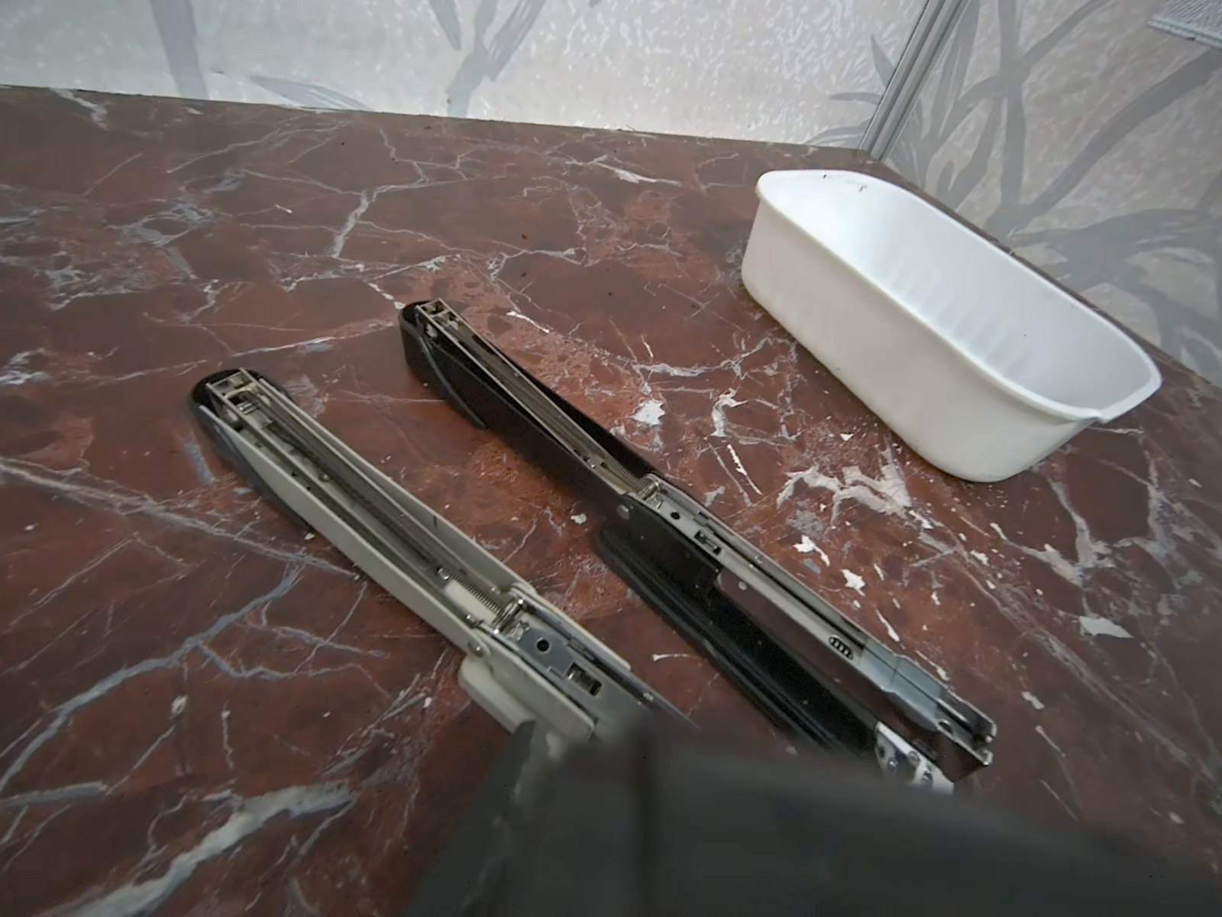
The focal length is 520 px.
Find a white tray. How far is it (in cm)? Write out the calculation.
Location: (927, 358)
Opposite edges: (758, 208), (1077, 431)
Size in the image = sqrt((1077 - 758)**2 + (431 - 208)**2) = 389 px
Actual size ~ 21.3 cm
Depth = focal length * actual size / size in the image = 520 * 21.3 / 389 = 28.5 cm
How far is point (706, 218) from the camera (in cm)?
45.3
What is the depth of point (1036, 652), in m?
0.232
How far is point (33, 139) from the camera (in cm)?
30.5
